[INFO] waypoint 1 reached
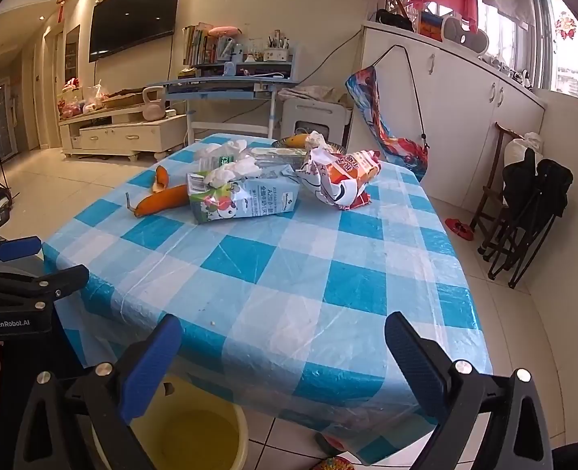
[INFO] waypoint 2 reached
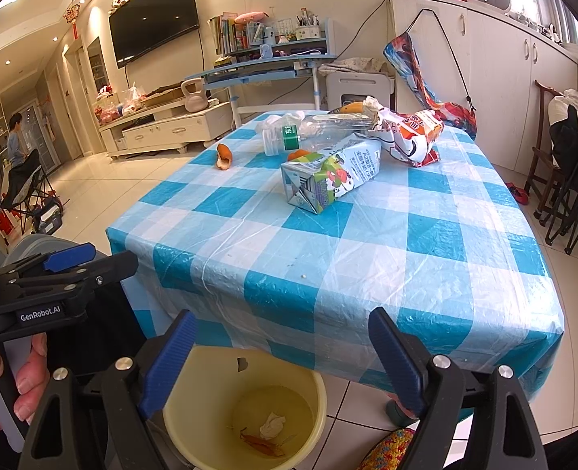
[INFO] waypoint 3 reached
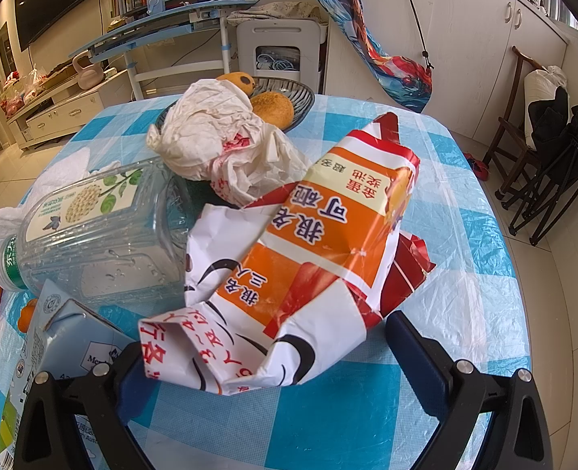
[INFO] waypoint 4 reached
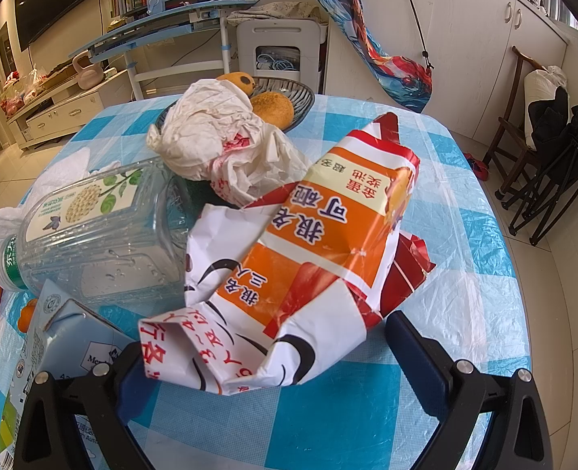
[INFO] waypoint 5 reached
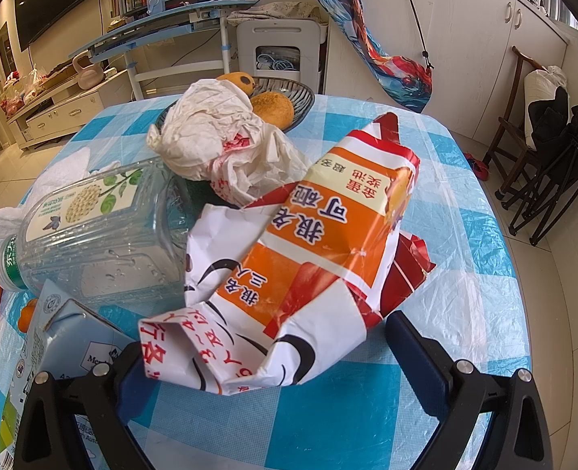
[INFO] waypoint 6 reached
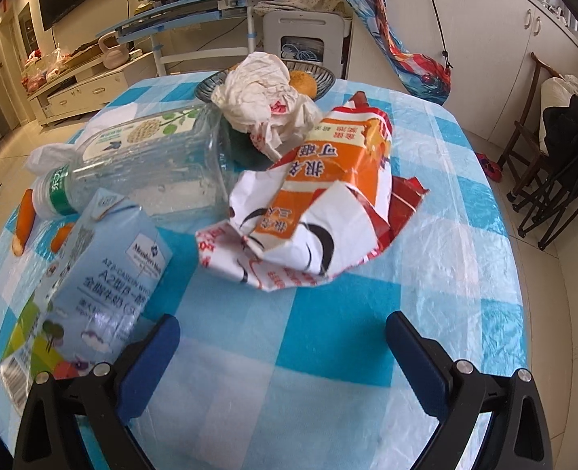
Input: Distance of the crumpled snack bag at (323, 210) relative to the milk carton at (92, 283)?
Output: 103 mm
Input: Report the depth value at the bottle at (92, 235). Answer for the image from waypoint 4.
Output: 77 mm
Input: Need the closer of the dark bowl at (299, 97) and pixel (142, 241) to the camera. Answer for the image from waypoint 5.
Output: Pixel (142, 241)
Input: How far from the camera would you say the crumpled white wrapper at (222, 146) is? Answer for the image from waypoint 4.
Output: 104 mm
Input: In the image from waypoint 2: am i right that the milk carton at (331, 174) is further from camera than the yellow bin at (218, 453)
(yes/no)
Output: No
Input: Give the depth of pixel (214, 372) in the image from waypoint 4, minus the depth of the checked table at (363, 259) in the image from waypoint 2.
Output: -114 mm
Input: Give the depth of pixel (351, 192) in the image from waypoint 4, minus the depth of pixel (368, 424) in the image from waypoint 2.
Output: -270 mm
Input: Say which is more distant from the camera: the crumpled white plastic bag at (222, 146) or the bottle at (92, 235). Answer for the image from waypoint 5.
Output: The crumpled white plastic bag
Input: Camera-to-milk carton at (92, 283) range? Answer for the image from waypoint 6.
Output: 80 mm
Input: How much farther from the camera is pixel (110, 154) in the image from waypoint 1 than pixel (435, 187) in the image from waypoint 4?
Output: 1325 mm
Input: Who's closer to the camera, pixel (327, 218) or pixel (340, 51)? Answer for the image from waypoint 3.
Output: Pixel (327, 218)
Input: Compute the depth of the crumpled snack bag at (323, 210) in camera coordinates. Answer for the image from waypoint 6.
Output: 99 mm
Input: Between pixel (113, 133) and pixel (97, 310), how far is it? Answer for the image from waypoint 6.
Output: 106 mm
